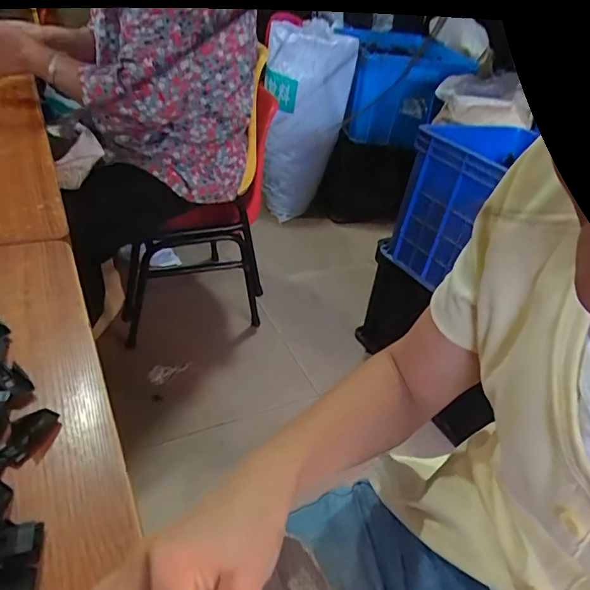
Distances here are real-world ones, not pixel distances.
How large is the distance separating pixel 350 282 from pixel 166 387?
0.717m

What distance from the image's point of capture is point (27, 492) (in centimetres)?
30.5

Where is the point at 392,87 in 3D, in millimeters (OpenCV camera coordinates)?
(365, -776, 1798)

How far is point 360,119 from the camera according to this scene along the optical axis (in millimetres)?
1836

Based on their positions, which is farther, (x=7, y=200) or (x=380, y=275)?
(x=380, y=275)

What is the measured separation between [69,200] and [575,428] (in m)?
0.880

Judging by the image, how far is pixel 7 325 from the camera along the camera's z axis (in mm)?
410

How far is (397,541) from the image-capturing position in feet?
1.313

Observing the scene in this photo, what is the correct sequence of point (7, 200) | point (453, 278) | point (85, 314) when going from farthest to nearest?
point (7, 200)
point (85, 314)
point (453, 278)

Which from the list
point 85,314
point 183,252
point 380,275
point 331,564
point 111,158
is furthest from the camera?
point 183,252

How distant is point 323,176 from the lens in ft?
6.372

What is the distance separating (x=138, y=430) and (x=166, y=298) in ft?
1.295

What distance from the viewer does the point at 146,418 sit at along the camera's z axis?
1.063m

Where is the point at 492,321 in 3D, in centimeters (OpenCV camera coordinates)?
(12.1, 1.6, 29.4)

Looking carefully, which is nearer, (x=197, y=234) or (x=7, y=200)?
(x=7, y=200)

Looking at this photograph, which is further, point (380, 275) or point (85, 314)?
point (380, 275)

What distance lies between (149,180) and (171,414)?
1.725ft

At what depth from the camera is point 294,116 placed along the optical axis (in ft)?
5.759

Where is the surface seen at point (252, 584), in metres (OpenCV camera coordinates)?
(-0.021, 0.142, 0.236)

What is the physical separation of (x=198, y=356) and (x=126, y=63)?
972 mm

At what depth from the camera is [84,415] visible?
0.360 metres

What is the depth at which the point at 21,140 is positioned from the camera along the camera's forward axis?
70.6 centimetres

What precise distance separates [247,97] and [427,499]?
0.913 metres
